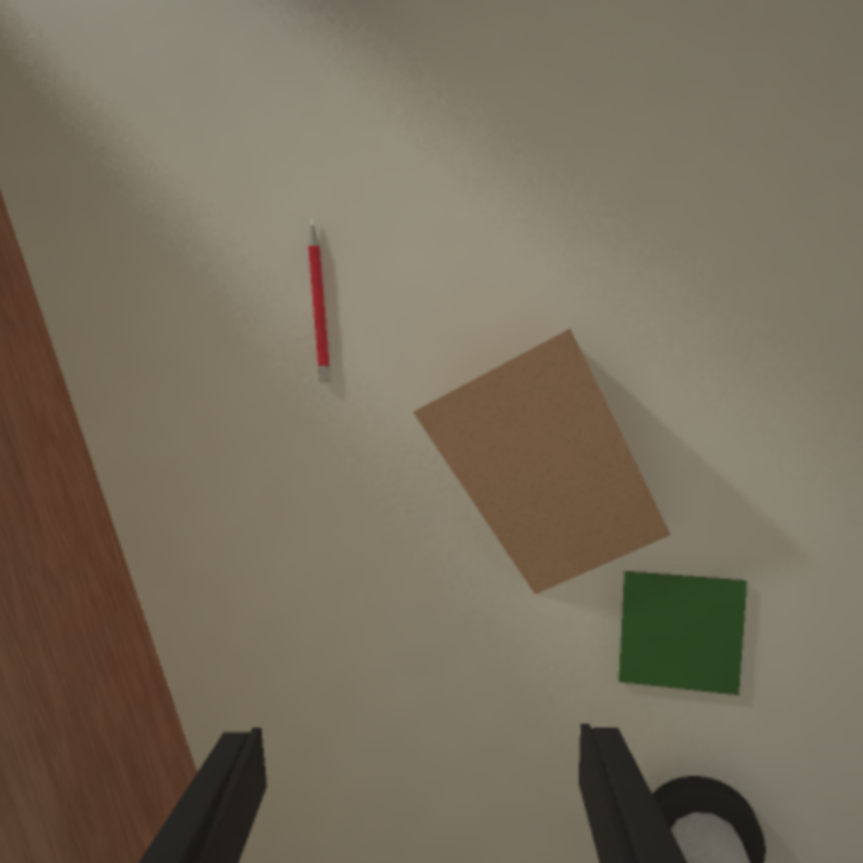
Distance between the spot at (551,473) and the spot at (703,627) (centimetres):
17.4
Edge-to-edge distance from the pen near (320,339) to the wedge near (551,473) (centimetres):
9.5
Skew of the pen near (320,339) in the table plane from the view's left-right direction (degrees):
86
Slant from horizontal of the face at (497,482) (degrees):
28
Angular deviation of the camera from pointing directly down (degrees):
13
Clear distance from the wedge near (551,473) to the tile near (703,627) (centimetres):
1.1
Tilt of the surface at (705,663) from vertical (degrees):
90
